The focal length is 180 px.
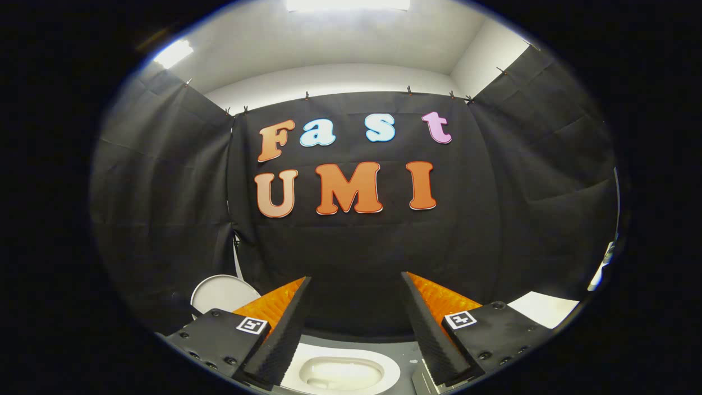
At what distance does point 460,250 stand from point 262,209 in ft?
4.069

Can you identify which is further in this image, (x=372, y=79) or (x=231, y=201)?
(x=372, y=79)

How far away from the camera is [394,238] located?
951 mm

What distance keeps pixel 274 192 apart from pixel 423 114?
111.9cm

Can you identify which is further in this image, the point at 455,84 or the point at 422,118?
the point at 455,84

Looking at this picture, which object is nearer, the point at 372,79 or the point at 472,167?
the point at 472,167

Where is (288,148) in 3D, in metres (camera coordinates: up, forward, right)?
(0.356, 1.077, -0.396)

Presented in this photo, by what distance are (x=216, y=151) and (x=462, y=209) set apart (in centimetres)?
165.5

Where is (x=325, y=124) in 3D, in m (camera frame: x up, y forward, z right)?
(0.525, 1.070, -0.161)

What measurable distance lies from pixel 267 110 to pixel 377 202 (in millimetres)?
1120

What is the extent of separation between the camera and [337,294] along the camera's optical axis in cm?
95.7

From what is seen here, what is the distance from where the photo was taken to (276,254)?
1.012 meters

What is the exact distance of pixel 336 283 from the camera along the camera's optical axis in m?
0.961

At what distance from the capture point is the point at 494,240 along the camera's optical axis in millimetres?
877

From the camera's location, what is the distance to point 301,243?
0.998 metres

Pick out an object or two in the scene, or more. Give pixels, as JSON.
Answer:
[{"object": "round white lid", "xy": [222, 293]}]

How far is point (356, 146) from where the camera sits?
3.392 feet

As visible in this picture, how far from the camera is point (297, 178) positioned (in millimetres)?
1034
